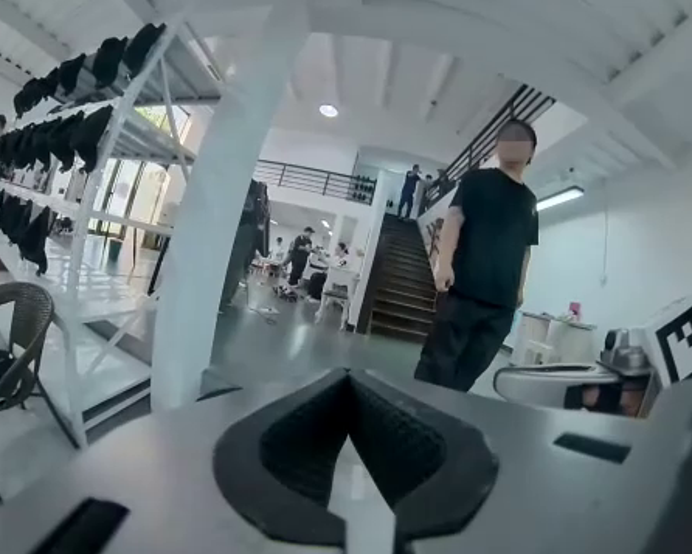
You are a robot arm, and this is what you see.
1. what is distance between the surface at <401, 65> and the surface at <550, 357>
About 6445 mm.
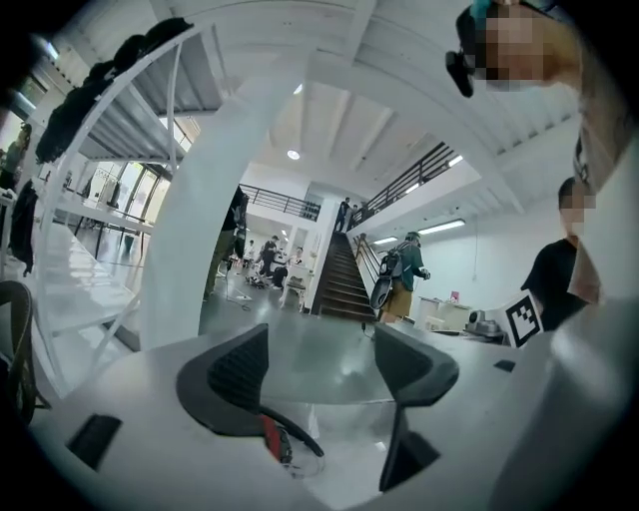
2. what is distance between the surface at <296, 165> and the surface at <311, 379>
About 7506 mm.
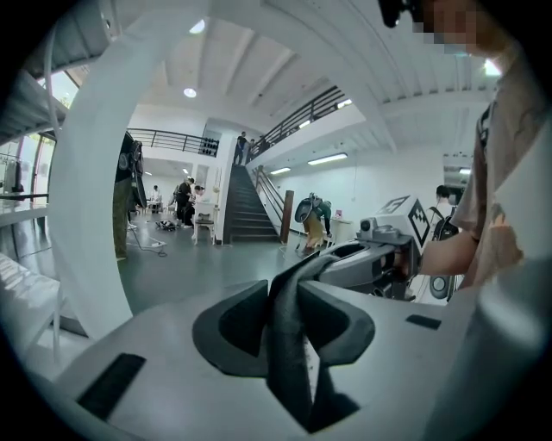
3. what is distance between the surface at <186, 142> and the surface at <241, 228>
About 5016 mm.
